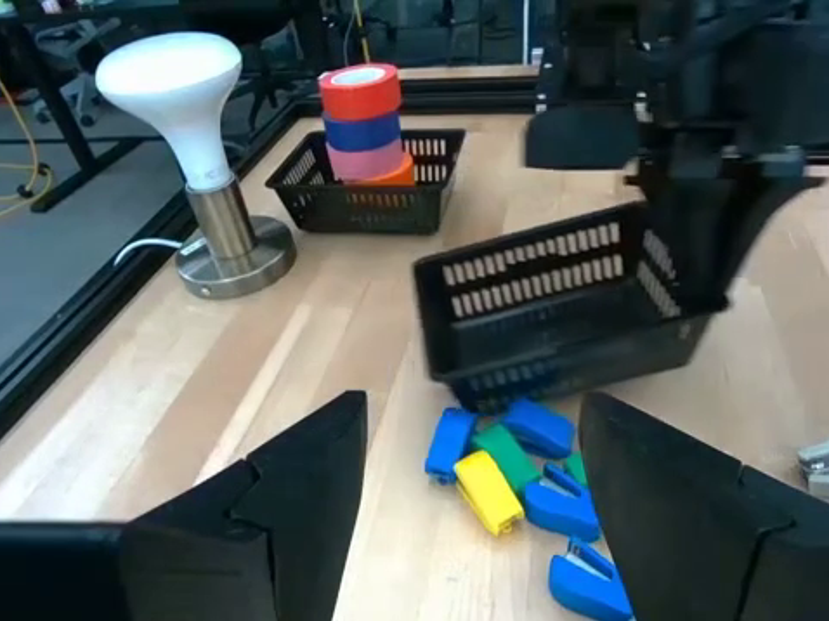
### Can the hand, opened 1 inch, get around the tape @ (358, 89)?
No

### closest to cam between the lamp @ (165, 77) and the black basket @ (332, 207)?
The lamp

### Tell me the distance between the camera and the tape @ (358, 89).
16.8 inches

